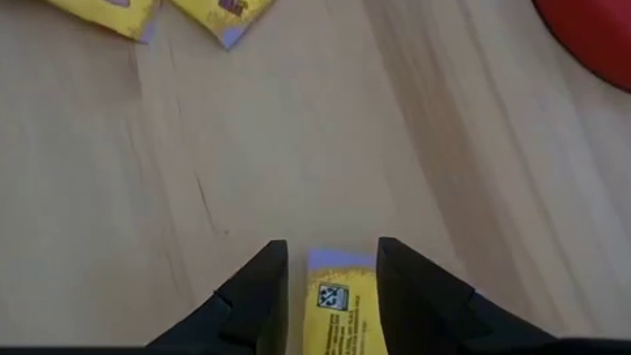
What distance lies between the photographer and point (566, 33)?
0.220m

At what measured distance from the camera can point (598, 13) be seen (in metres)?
0.207

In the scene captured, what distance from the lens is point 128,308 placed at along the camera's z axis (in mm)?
162

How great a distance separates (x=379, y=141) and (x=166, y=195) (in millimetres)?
97

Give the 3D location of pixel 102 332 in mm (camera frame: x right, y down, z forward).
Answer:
(-83, 60, 158)

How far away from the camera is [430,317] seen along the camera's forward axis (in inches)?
2.78

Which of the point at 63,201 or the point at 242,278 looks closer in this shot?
the point at 242,278

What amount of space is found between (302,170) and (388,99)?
5.4 centimetres

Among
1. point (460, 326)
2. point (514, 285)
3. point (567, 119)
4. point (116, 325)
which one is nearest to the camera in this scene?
point (460, 326)

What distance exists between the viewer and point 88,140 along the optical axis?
171 millimetres

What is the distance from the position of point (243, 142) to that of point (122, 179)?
5.3 centimetres

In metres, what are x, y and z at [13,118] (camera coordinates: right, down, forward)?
(-0.126, -0.025, 0.166)

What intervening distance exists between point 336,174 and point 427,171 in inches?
1.68

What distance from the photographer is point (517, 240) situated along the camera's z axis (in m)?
0.200

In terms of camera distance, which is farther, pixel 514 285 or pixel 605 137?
pixel 605 137

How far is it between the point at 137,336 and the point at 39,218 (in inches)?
2.42

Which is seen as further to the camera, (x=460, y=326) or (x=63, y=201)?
(x=63, y=201)

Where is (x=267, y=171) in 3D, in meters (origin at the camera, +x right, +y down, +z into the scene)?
(-0.021, -0.003, 0.183)

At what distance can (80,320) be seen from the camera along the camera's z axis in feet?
0.516

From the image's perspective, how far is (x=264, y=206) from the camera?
180 mm

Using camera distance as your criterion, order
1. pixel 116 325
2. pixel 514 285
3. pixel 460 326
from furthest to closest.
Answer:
pixel 514 285
pixel 116 325
pixel 460 326

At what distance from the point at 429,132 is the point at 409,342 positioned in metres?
0.137

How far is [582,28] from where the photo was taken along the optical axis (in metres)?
0.213
